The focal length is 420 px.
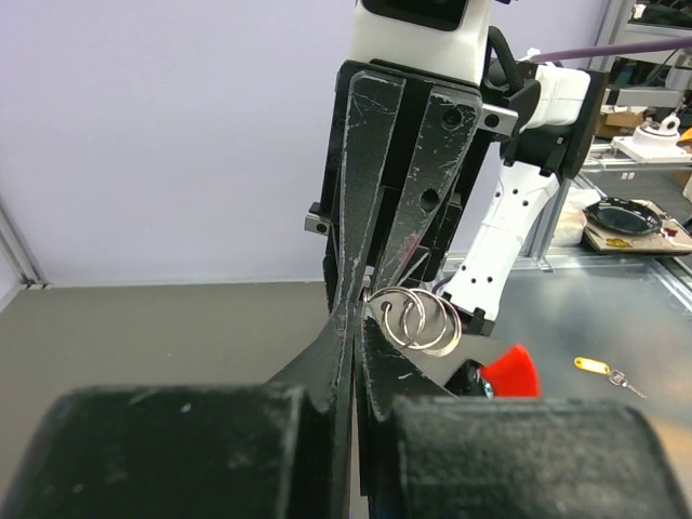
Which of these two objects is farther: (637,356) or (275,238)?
(275,238)

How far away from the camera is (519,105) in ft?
0.95

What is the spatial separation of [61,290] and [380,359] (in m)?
0.88

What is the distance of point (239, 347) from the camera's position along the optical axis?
2.206ft

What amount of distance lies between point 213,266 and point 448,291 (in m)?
0.52

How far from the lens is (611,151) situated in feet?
4.15

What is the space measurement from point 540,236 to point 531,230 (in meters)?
0.02

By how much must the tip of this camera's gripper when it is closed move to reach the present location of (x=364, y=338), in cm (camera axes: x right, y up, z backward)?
(0.2, -0.1, 4.1)

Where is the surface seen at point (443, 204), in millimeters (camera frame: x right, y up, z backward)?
(42, 25, -194)

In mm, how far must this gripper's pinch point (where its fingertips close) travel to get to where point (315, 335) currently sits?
561

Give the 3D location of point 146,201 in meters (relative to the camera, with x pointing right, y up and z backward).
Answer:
(-0.372, 0.106, -0.763)

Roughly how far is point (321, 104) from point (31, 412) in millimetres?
613

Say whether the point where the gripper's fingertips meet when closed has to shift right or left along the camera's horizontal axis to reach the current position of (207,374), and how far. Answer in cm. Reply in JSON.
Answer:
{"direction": "left", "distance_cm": 21.7}

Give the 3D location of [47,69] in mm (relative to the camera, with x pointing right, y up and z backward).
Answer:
(-456, 285, -626)

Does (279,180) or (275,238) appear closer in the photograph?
(279,180)

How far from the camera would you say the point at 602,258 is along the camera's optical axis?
34.13 inches

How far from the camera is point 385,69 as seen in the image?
0.553 ft

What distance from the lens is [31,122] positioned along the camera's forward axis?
0.67 meters

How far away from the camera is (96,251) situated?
0.82m

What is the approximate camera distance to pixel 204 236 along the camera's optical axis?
81.3 cm

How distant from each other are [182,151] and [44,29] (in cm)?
23.8

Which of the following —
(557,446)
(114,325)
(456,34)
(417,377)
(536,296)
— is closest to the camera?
(557,446)

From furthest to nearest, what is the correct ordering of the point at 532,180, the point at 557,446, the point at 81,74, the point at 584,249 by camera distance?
the point at 584,249, the point at 81,74, the point at 532,180, the point at 557,446

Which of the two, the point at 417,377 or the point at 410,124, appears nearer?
the point at 417,377

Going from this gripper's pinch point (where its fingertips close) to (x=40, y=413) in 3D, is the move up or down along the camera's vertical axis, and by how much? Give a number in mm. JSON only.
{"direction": "down", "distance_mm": 190}

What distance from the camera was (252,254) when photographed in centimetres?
84.2

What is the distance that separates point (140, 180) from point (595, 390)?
31.82 inches
